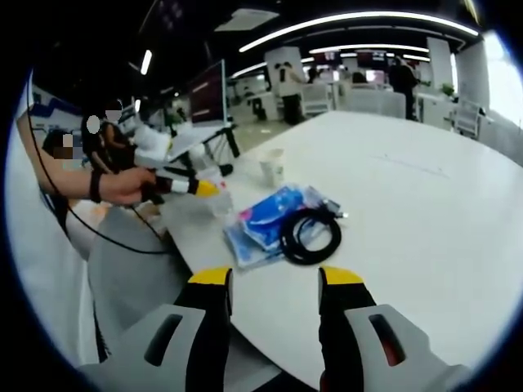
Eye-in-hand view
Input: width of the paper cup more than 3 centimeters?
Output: Yes
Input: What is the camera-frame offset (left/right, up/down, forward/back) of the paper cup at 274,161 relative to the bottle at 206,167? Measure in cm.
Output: 14.0 centimeters to the right; 2.2 centimeters up; 6.6 centimeters forward
